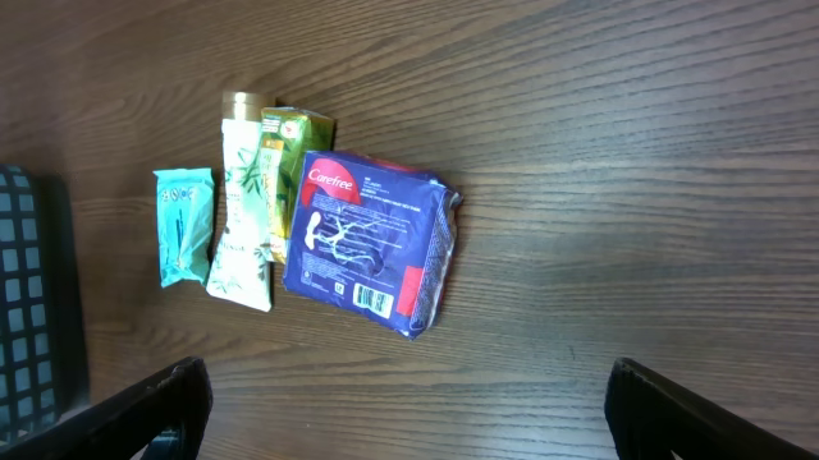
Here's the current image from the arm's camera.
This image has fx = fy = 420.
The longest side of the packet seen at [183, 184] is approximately 0.119m.
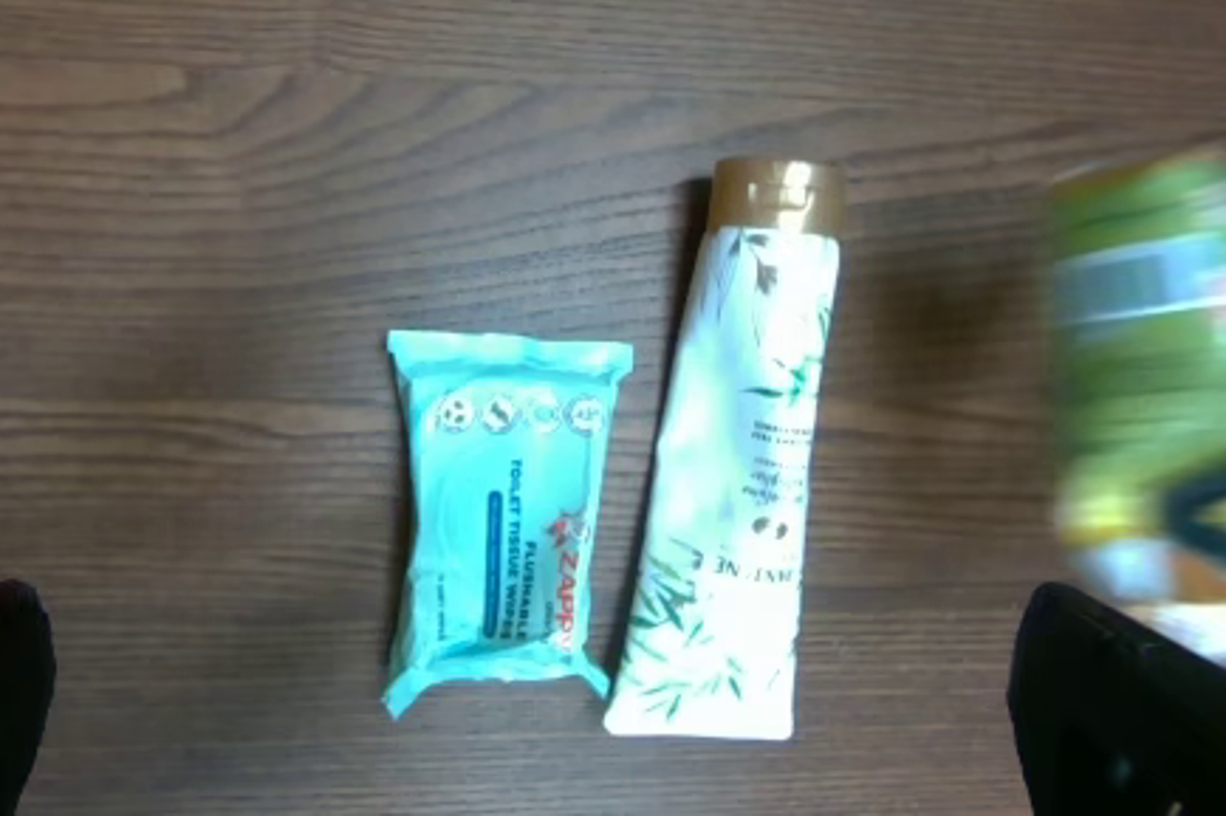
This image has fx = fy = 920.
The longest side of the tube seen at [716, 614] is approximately 0.206m.
